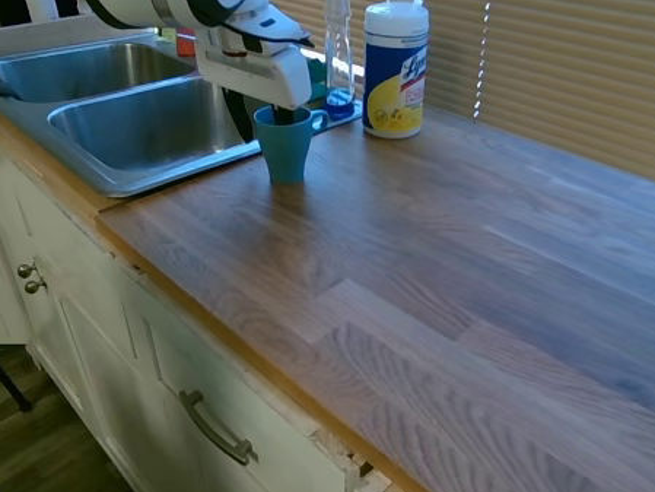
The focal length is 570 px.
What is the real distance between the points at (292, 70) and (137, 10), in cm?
19.0
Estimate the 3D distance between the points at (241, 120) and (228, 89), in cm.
5.1
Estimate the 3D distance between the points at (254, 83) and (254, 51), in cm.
6.8
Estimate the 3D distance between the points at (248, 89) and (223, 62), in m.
0.055
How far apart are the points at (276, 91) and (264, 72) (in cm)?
2.9
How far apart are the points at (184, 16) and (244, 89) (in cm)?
18.7
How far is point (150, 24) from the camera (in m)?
0.641
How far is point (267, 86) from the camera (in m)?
0.753
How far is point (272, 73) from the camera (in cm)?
73.6
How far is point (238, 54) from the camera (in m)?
0.743
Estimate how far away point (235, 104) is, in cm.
84.0
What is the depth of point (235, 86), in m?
0.801
